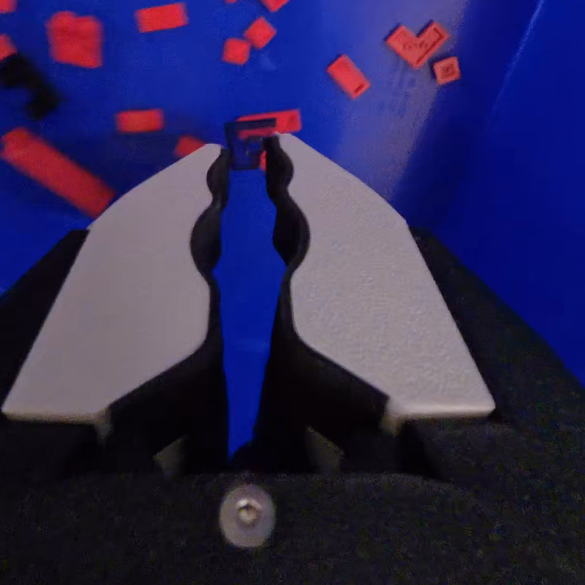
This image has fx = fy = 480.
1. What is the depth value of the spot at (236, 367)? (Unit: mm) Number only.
176
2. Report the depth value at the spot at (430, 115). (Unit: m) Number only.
0.183
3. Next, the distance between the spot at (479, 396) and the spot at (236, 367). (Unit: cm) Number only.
11.4
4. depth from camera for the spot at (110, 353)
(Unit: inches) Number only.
2.9
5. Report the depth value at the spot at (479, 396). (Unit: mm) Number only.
72
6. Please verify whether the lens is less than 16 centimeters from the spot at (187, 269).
Yes.
